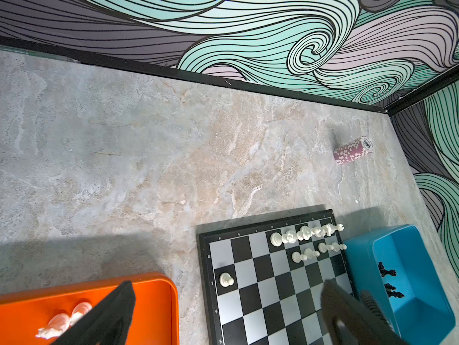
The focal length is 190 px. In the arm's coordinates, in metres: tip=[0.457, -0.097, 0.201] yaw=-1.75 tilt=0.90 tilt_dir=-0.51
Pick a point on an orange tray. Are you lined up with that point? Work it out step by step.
Orange tray: at (6, 319)
Going straight down, the gripper lands at: (171, 270)
Error right in the picture ≈ -0.155 m
Error up in the picture ≈ -0.037 m
Picture right, in the arm's axes = (cos(yaw), sin(yaw)) = (cos(-1.75), sin(-1.75)) = (-0.178, -0.984)
Picture up, in the arm's axes = (-sin(yaw), cos(yaw)) = (0.984, -0.178)
Move = error right * picture right + error up * picture up = -0.155 * (-0.178, -0.984) + (-0.037) * (0.984, -0.178) = (-0.009, 0.159) m
New position = tip + move = (0.457, -0.097) + (-0.009, 0.159) = (0.448, 0.062) m
Length of the move = sqrt((-0.009)^2 + 0.159^2) = 0.159 m
Lined up (within 0.02 m)? 0.159 >= 0.02, so no
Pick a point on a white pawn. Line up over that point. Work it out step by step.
White pawn: at (226, 281)
Going straight down, the gripper lands at: (171, 270)
Error right in the picture ≈ 0.071 m
Error up in the picture ≈ -0.014 m
Picture right, in the arm's axes = (cos(yaw), sin(yaw)) = (cos(-1.75), sin(-1.75)) = (-0.178, -0.984)
Picture up, in the arm's axes = (-sin(yaw), cos(yaw)) = (0.984, -0.178)
Move = error right * picture right + error up * picture up = 0.071 * (-0.178, -0.984) + (-0.014) * (0.984, -0.178) = (-0.026, -0.067) m
New position = tip + move = (0.457, -0.097) + (-0.026, -0.067) = (0.431, -0.164) m
Length of the move = sqrt((-0.026)^2 + (-0.067)^2) = 0.072 m
Lined up to begin with (within 0.02 m)? 0.072 >= 0.02, so no
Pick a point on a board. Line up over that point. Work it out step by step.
Board: at (266, 310)
Going straight down, the gripper lands at: (171, 270)
Error right in the picture ≈ 0.136 m
Error up in the picture ≈ -0.054 m
Picture right, in the arm's axes = (cos(yaw), sin(yaw)) = (cos(-1.75), sin(-1.75)) = (-0.178, -0.984)
Picture up, in the arm's axes = (-sin(yaw), cos(yaw)) = (0.984, -0.178)
Move = error right * picture right + error up * picture up = 0.136 * (-0.178, -0.984) + (-0.054) * (0.984, -0.178) = (-0.077, -0.124) m
New position = tip + move = (0.457, -0.097) + (-0.077, -0.124) = (0.380, -0.221) m
Length of the move = sqrt((-0.077)^2 + (-0.124)^2) = 0.146 m
Lined up to begin with (within 0.02 m)? 0.146 >= 0.02, so no
